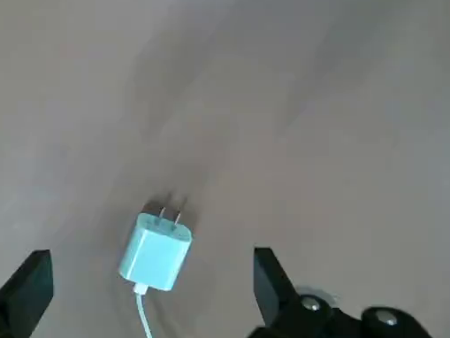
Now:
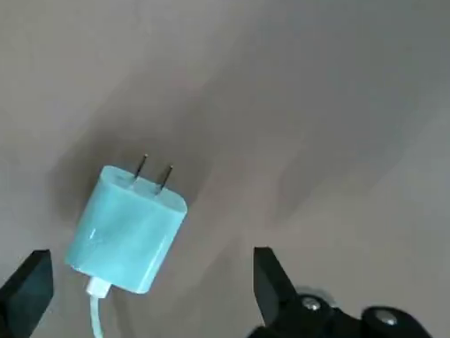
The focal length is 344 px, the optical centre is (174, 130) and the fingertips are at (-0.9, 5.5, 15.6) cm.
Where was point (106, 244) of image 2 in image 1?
[143, 263]
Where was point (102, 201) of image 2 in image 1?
[140, 238]
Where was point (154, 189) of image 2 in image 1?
[171, 227]
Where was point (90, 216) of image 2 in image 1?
[132, 247]
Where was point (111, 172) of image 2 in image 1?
[143, 218]
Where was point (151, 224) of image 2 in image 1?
[170, 250]
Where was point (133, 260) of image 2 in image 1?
[160, 271]
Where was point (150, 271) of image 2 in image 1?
[172, 276]
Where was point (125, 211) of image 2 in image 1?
[154, 243]
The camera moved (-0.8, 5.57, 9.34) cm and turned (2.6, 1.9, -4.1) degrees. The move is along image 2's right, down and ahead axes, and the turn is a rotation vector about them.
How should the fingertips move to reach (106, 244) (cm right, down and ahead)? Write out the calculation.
Match in image 1: (143, 263)
Lens distortion: small
With the camera's turn undone = (143, 263) rotated by (-2.6, -1.9, 4.1) degrees = (121, 279)
Disparity in y = 279 - 244 = 35 px
Pixels from centre = 279 - 130 = 149 px
Depth = (focal length × move down - pixels from centre × move ahead) / disparity = (344 × 5.57 - 149 × 9.34) / 35 = (1916.08 - 1391.66) / 35 = 524.42 / 35 = 15.0 cm
Right of the camera = (x - centre x) × depth / focal length = (106 - 174) × 15.0 / 344 = -3.0 cm
Down from the camera = (y - centre y) × depth / focal length = (244 - 130) × 15.0 / 344 = 5.0 cm
From the fingertips = (right, down, depth) - fingertips = (-3.0, 5.0, 15.0) - (-0.9, 5.5, 15.6) = (-2.1, -0.5, -0.6) cm
If I closed now, would that point be between the fingertips? maybe
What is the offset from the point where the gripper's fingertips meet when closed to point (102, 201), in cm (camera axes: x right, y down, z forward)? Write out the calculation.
Match in image 1: (140, 238)
Lens distortion: small
With the camera's turn undone = (140, 238) rotated by (-2.6, -1.9, 4.1) degrees = (119, 253)
Disparity in y = 253 - 201 = 52 px
Pixels from centre = 253 - 130 = 123 px
Depth = (focal length × move down - pixels from centre × move ahead) / disparity = (344 × 5.57 - 123 × 9.34) / 52 = (1916.08 - 1148.82) / 52 = 767.26 / 52 = 14.8 cm
Right of the camera = (x - centre x) × depth / focal length = (102 - 174) × 14.8 / 344 = -3.1 cm
Down from the camera = (y - centre y) × depth / focal length = (201 - 130) × 14.8 / 344 = 3.1 cm
From the fingertips = (right, down, depth) - fingertips = (-3.1, 3.1, 14.8) - (-0.9, 5.5, 15.6) = (-2.2, -2.4, -0.8) cm
If I closed now, would that point be between the fingertips? no
